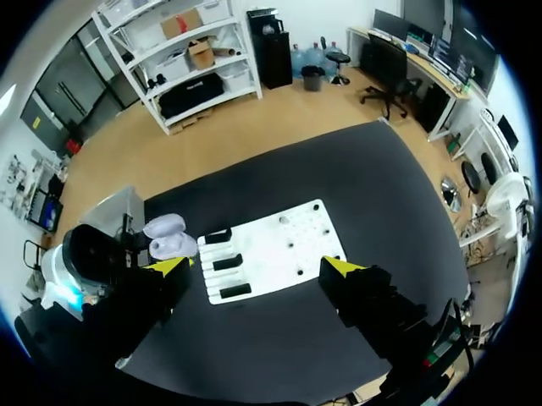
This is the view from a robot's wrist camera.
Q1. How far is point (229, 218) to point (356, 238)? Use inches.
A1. 11.6 inches.

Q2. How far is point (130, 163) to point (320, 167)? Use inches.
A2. 85.4 inches.

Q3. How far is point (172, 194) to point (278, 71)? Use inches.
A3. 77.5 inches.

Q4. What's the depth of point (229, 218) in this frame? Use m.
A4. 0.416 meters.

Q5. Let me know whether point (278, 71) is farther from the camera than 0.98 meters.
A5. Yes.

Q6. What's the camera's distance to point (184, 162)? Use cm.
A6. 155.0 centimeters.

